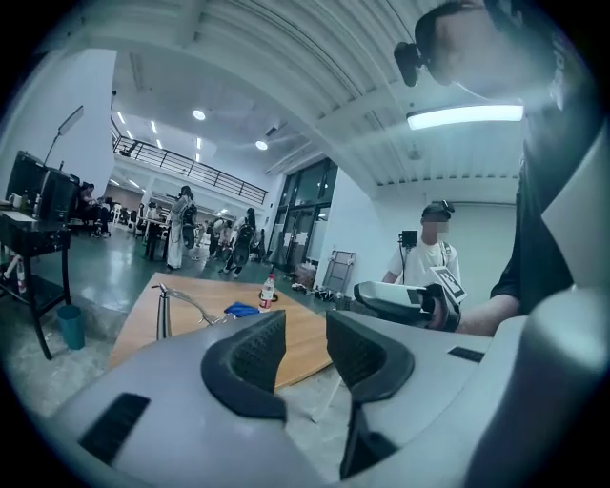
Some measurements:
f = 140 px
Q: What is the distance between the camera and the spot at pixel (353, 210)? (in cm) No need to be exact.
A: Roughly 320 cm from the viewpoint.
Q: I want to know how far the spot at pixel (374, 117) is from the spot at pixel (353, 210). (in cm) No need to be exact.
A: Just about 205 cm.
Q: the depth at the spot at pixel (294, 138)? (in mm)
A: It's 3988 mm away.
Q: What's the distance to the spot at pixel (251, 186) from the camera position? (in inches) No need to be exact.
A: The spot at pixel (251, 186) sits about 219 in away.
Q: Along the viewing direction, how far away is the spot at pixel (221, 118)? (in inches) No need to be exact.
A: 126 in, roughly.
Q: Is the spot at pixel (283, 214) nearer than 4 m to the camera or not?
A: Nope.
